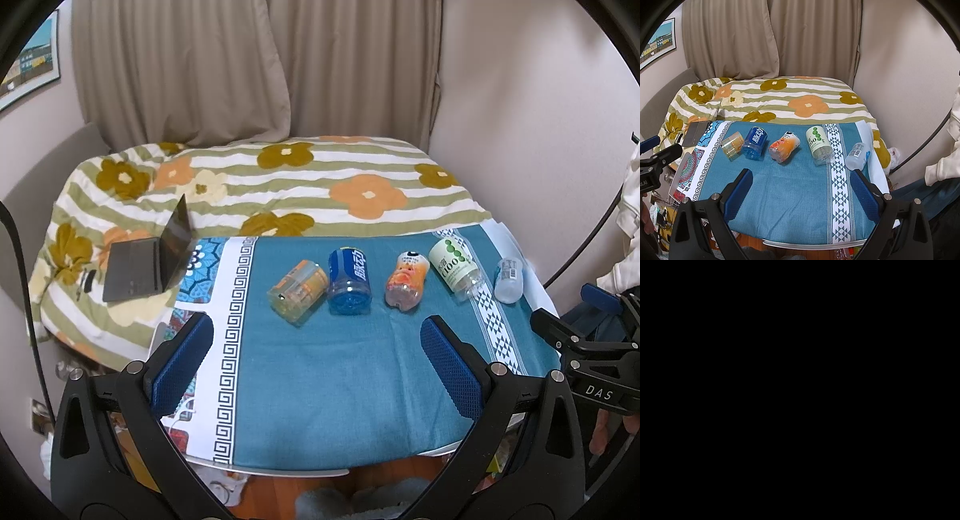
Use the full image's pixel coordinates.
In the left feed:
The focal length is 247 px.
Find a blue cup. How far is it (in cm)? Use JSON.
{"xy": [349, 280], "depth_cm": 32.8}
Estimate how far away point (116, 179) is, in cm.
85.5
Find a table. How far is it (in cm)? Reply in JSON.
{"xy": [339, 380], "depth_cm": 28.6}
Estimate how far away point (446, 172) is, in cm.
101.7
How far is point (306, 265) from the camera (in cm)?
35.5
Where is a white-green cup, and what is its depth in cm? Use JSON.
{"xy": [453, 268], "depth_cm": 35.5}
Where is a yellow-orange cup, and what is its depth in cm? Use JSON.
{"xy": [298, 290], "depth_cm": 33.0}
